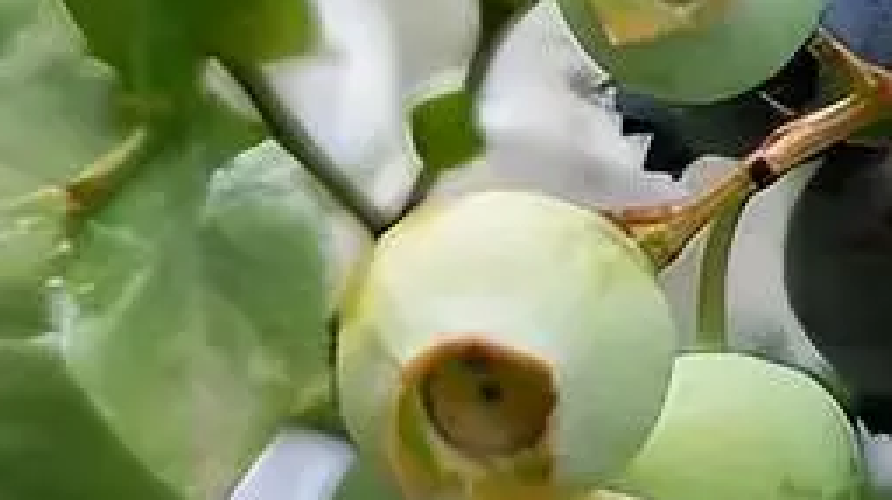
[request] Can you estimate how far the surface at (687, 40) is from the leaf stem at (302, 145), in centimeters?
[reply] About 4.6 cm.
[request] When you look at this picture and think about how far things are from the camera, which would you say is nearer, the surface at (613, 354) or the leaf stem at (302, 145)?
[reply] It's the surface at (613, 354).
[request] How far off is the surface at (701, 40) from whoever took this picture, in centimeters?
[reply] It's 16.4 cm away.
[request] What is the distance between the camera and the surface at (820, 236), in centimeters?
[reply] Around 19.0 cm.
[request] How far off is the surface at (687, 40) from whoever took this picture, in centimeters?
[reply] I'd say 16.4 cm.
